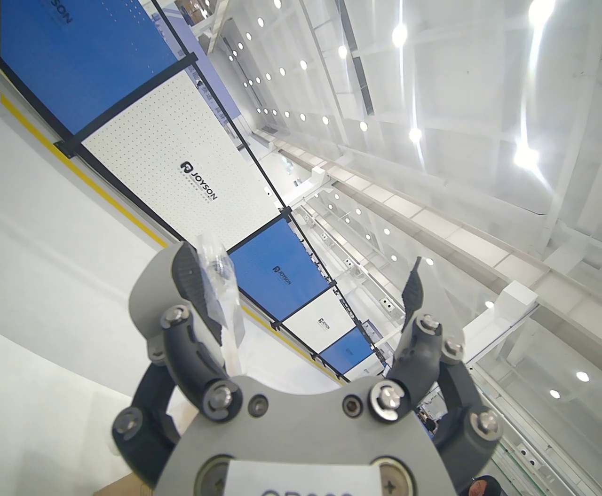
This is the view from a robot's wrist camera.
Depth difference? the spot at (377, 197) vs. the spot at (476, 122). Report lengths in m.
Approximately 4.82 m.
Is the camera more than 5 m away from the spot at (472, 142)? (yes/no)
Yes.
Farther one, the spot at (484, 363) or the spot at (71, 104)?
The more distant is the spot at (484, 363).
How far back from the lens is the spot at (435, 182) in m?
Its depth is about 9.26 m.
